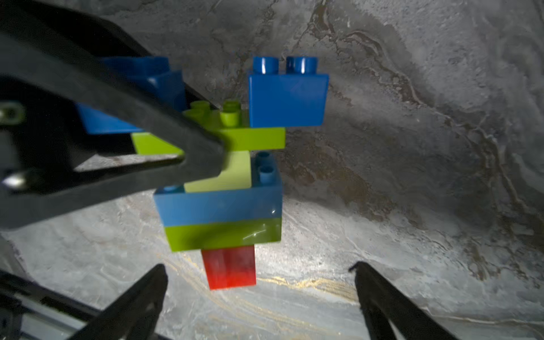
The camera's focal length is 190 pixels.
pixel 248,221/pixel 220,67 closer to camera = pixel 248,221
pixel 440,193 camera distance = 170 millimetres
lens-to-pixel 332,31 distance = 184 millimetres
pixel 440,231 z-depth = 170 millimetres
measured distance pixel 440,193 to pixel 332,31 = 171 millimetres
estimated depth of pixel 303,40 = 187 millimetres
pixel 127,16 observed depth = 213 millimetres
